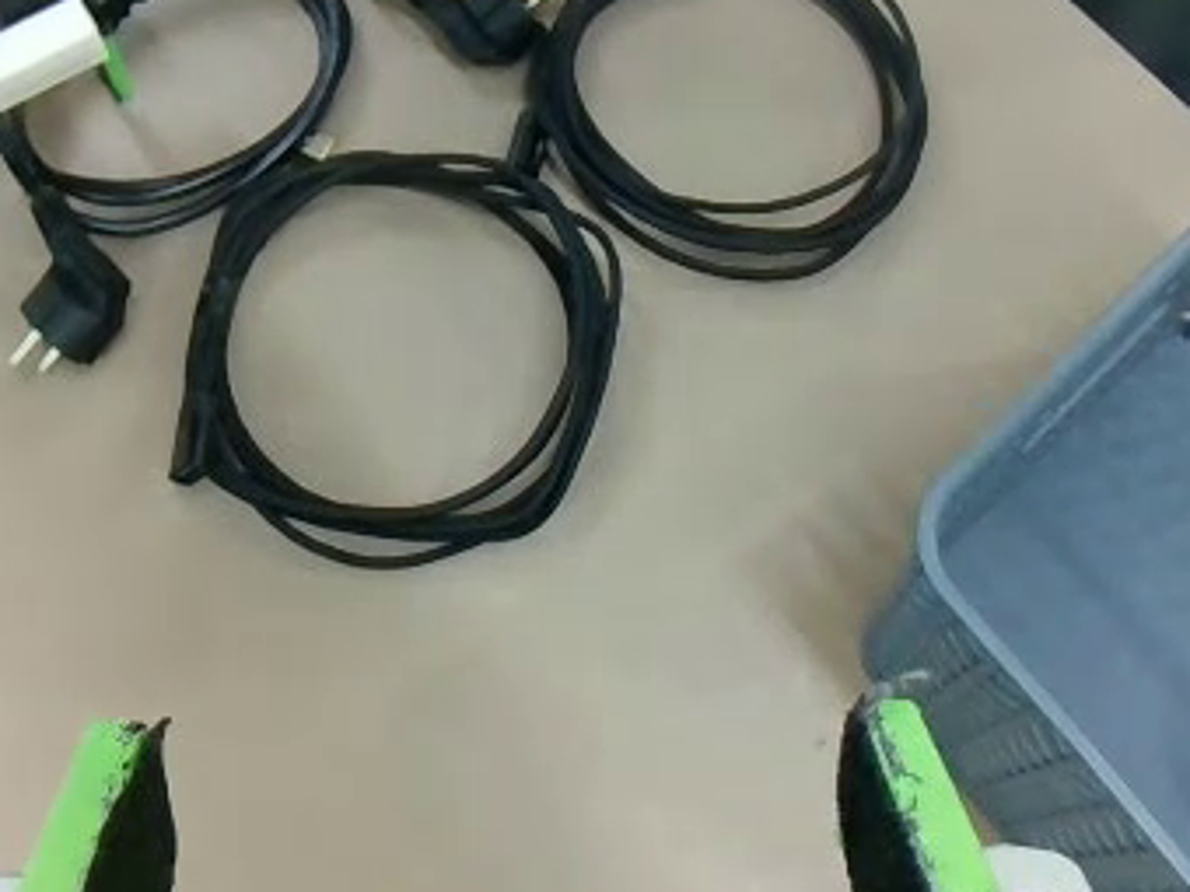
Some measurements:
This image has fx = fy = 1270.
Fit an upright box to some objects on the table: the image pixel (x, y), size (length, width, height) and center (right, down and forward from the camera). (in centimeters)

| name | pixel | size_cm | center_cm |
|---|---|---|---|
| coiled black power cable | [211, 439] | [15.9, 15.7, 2.3] | [-7.1, -3.6, 45.8] |

